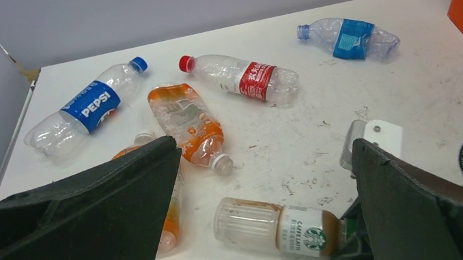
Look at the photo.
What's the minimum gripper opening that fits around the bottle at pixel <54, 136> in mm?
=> 57
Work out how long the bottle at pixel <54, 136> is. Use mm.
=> 229
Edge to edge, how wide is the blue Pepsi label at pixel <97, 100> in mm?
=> 72
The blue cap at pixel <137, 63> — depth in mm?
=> 572
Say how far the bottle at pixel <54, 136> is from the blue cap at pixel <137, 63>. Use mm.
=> 193
